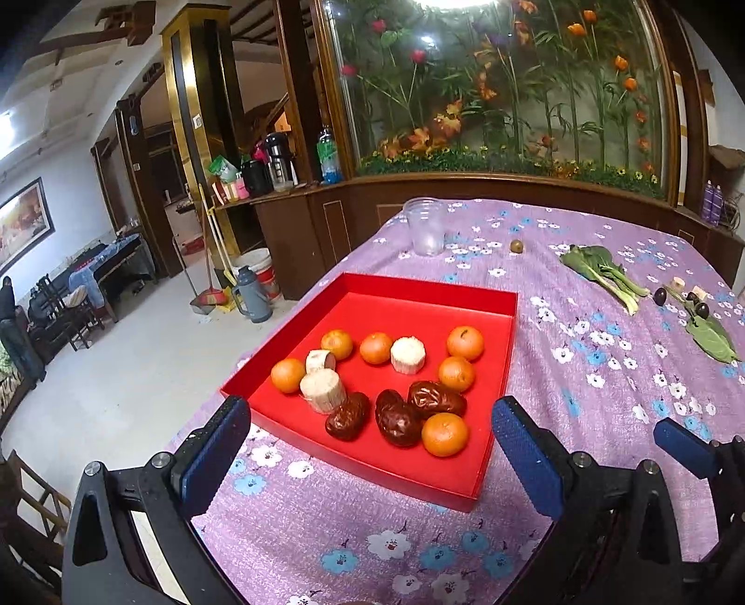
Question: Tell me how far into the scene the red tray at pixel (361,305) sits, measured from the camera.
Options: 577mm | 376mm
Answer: 376mm

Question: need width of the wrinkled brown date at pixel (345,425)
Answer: 25mm.

